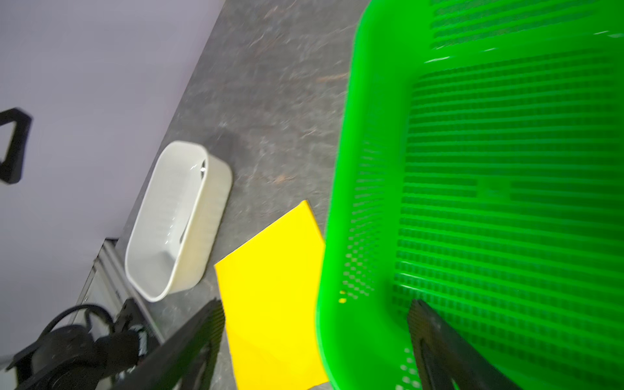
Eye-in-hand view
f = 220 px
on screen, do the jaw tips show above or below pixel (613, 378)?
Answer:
In the photo, the jaw tips are above pixel (613, 378).
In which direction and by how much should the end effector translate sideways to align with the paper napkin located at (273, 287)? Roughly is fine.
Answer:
The side offset from the fingertips to the paper napkin located at (273, 287) works out to 57 mm left.
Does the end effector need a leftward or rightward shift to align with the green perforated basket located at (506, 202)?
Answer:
To center on the green perforated basket located at (506, 202), the arm must translate right.
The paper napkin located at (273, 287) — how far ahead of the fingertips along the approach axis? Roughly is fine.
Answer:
Counting only the direction the gripper points, the paper napkin located at (273, 287) is ahead of the jaw tips by 162 mm.
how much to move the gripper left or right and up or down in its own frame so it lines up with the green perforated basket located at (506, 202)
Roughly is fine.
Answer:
The in-plane displacement from the gripper axis to the green perforated basket located at (506, 202) amounts to 189 mm right and 21 mm down.
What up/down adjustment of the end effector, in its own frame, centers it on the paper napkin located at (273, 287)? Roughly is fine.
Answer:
The gripper's vertical error to the paper napkin located at (273, 287), expressed in its own frame, is 176 mm down.
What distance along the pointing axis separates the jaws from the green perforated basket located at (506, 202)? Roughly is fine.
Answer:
Along the gripper's pointing direction, the green perforated basket located at (506, 202) lies ahead of the fingertips by 122 mm.
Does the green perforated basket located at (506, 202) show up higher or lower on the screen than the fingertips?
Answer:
In the shot, the green perforated basket located at (506, 202) appears higher than the fingertips.
